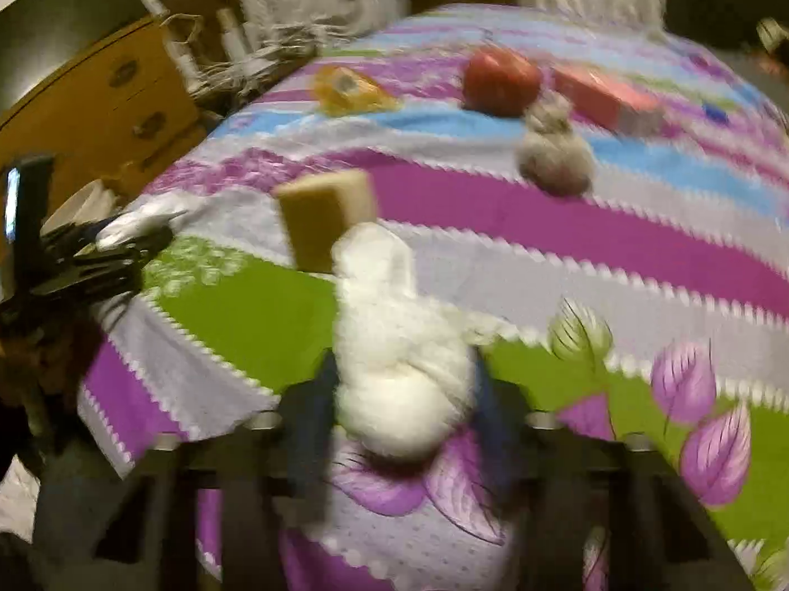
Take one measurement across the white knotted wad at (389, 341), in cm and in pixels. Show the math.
True span ≈ 4.2 cm
Opposite edges: (334, 343), (464, 339)
Span in the image = sqrt((464 - 334)^2 + (343 - 339)^2) = 130 px
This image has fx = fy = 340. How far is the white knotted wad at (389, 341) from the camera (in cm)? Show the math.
Depth = focal length * true span / span in the image = 340 * 4.2 / 130 = 11.0 cm
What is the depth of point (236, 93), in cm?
94.4
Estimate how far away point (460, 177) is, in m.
0.21
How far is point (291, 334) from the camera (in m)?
0.14
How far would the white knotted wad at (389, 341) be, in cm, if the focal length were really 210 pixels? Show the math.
Depth = focal length * true span / span in the image = 210 * 4.2 / 130 = 6.8 cm
